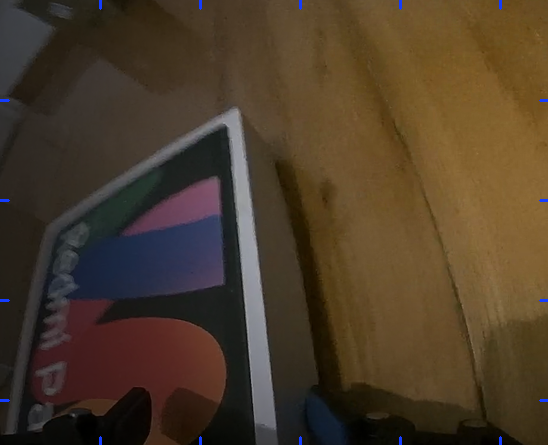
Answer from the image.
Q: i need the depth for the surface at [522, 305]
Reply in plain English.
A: Judging by eye, the surface at [522, 305] is 0.143 m from the camera.
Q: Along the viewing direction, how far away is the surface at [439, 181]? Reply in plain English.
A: The z-distance from the camera to the surface at [439, 181] is 0.196 m.
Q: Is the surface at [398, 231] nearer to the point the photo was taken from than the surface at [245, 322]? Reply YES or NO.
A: NO
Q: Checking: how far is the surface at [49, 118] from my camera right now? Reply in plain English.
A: The surface at [49, 118] appears at a camera distance of 1.067 m.
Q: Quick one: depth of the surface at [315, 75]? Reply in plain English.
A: The distance from the camera to the surface at [315, 75] comes out to 0.306 m.
